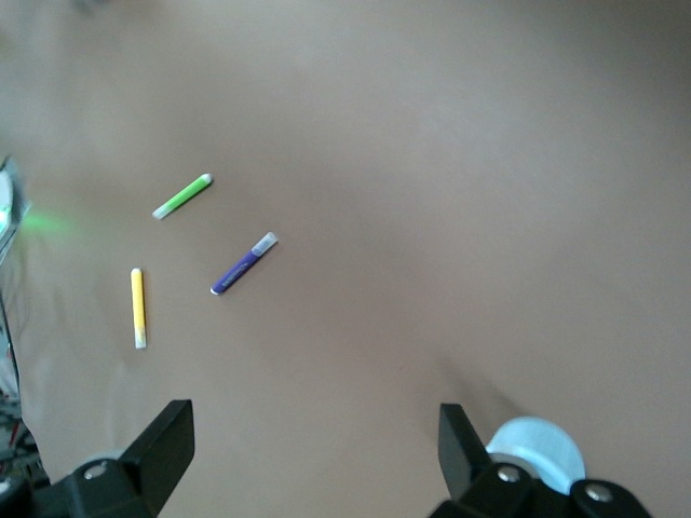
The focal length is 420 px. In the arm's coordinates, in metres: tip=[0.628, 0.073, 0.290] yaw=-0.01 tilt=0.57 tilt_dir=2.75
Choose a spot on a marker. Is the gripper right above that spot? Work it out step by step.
Marker: pixel (270, 240)
Spot straight below the gripper: (484, 341)
Offset right in the image ≈ -0.273 m
Offset up in the image ≈ 0.122 m
Image right, in the arm's axes = (cos(yaw), sin(yaw)) = (cos(-0.01), sin(-0.01)) = (1.000, -0.010)
Image up, in the arm's axes = (-sin(yaw), cos(yaw)) = (0.010, 1.000)
Move = offset right · image right + offset up · image up = -0.273 · (1.000, -0.010) + 0.122 · (0.010, 1.000) = (-0.272, 0.125) m
Goal = tip + move = (0.628, 0.073) + (-0.272, 0.125) = (0.356, 0.198) m
Length of the move = √((-0.272)² + 0.125²) = 0.299 m
Lined up (within 0.02 m)? 0.299 ≥ 0.02, so no
